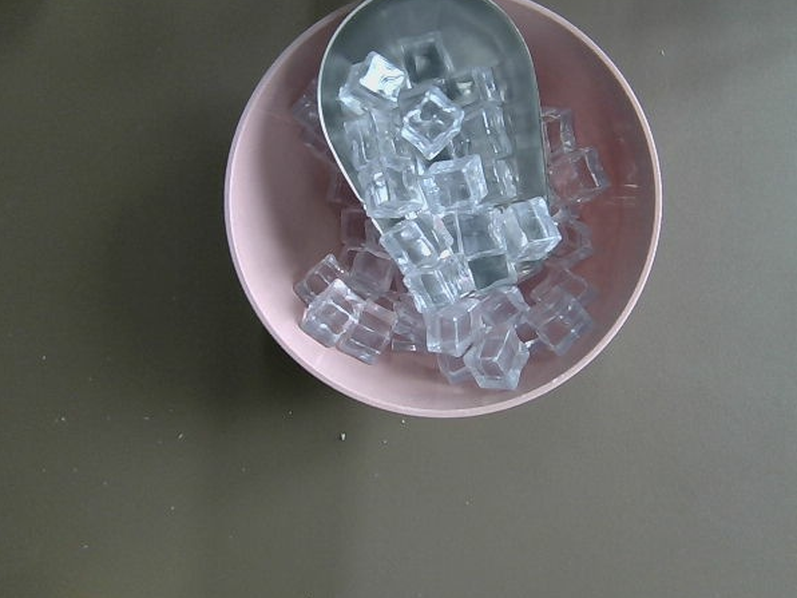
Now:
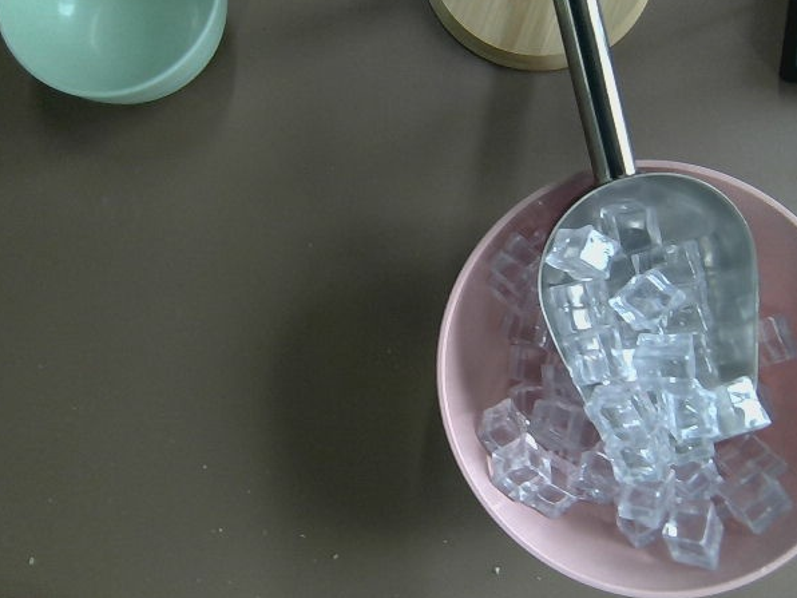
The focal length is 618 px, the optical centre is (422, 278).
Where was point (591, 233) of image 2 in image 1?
[374, 59]
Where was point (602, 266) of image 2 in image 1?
[388, 94]
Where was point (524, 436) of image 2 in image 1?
[334, 282]
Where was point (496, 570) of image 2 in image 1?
[342, 436]
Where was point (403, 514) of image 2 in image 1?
[247, 389]
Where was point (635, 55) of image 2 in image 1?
out of view
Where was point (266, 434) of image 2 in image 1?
[104, 319]
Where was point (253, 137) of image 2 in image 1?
[74, 18]
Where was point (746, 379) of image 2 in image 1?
[540, 199]
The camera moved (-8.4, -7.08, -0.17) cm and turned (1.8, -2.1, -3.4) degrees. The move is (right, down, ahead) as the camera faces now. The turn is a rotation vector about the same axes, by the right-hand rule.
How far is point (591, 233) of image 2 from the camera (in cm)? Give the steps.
Match in image 1: (374, 59)
Lens distortion: small
Without the rotation = (374, 59) rotated by (-1.8, 2.1, 3.4) degrees = (409, 79)
Parallax in x = 409 − 591 = -182 px
Pixels from centre = 409 − 422 = -13 px
Depth = (focal length × move right − pixels from centre × move ahead) / parallax = (618 × (-8.4) − (-13) × (-0.17)) / (-182) = (-5191.2 − 2.21) / (-182) = -5193.41 / (-182) = 28.5 cm
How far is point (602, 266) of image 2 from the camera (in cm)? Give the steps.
Match in image 1: (388, 94)
Lens distortion: small
Without the rotation = (388, 94) rotated by (-1.8, 2.1, 3.4) degrees = (421, 114)
Parallax in x = 421 − 602 = -181 px
Pixels from centre = 421 − 422 = -1 px
Depth = (focal length × move right − pixels from centre × move ahead) / parallax = (618 × (-8.4) − (-1) × (-0.17)) / (-181) = (-5191.2 − 0.17) / (-181) = -5191.37 / (-181) = 28.7 cm
